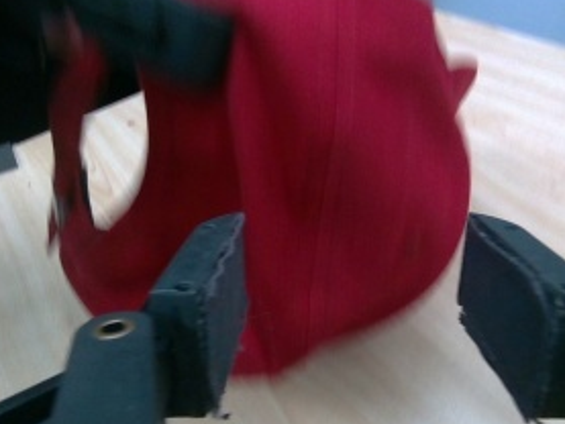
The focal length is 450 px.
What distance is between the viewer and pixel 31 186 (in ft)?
1.286

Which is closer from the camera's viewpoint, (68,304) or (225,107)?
(225,107)

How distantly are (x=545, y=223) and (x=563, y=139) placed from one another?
4.19 inches

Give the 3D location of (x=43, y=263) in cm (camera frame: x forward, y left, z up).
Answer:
(32.1, 16.6, -3.6)

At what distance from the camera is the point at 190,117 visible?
0.495 ft

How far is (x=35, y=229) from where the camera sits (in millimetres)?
351

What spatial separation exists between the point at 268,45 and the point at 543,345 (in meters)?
0.104

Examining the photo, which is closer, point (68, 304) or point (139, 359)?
point (139, 359)

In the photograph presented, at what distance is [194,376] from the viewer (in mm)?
76

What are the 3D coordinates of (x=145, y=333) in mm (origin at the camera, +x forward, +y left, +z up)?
(69, 21, -19)

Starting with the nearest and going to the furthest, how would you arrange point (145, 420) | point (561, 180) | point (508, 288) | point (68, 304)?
1. point (145, 420)
2. point (508, 288)
3. point (68, 304)
4. point (561, 180)

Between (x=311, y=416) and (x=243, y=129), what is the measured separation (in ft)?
0.501

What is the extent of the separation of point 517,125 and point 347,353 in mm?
264

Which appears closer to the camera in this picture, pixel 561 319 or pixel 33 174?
pixel 561 319

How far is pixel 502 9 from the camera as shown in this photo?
144.3 centimetres

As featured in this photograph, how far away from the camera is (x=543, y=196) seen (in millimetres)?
307

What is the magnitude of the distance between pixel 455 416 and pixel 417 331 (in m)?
0.049

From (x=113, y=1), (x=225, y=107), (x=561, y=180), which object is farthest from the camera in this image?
(x=561, y=180)

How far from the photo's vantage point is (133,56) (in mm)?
128

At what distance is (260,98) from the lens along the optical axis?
0.137 metres

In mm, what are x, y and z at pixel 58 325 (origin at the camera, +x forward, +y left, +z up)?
(281, 137, -70)

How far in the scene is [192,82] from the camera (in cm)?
13.2

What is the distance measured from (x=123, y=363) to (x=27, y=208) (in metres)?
0.357
